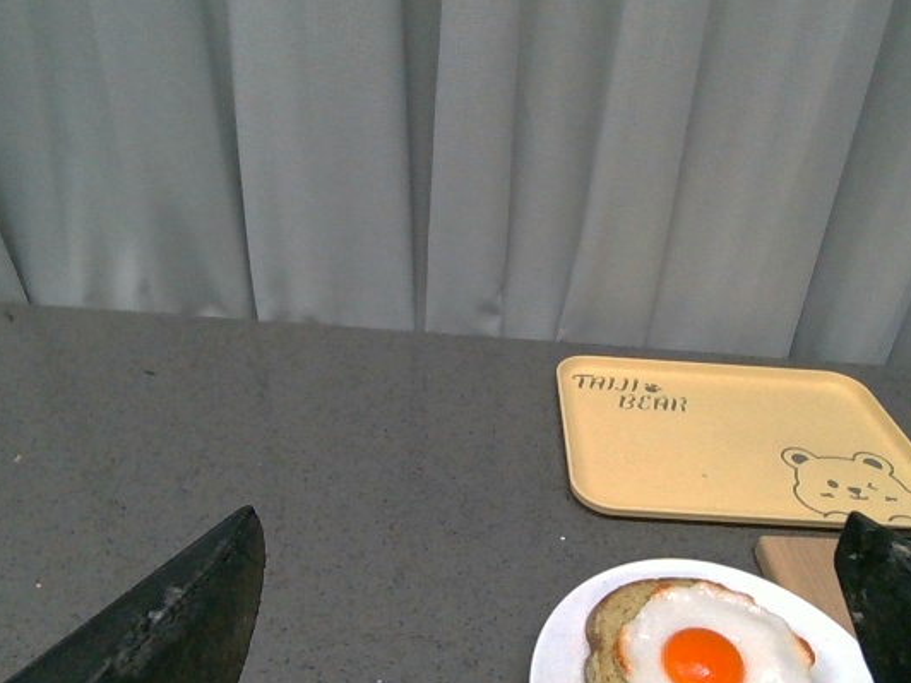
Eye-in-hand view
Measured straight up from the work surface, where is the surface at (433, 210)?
140 mm

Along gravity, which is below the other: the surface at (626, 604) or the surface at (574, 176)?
The surface at (626, 604)

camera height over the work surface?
342 mm

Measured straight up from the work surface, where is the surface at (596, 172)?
188 mm

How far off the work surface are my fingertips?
272 mm

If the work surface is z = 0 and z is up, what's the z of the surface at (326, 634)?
0 mm

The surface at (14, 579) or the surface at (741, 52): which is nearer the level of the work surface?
The surface at (14, 579)

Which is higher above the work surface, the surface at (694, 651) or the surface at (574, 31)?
The surface at (574, 31)

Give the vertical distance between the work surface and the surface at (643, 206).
159 mm

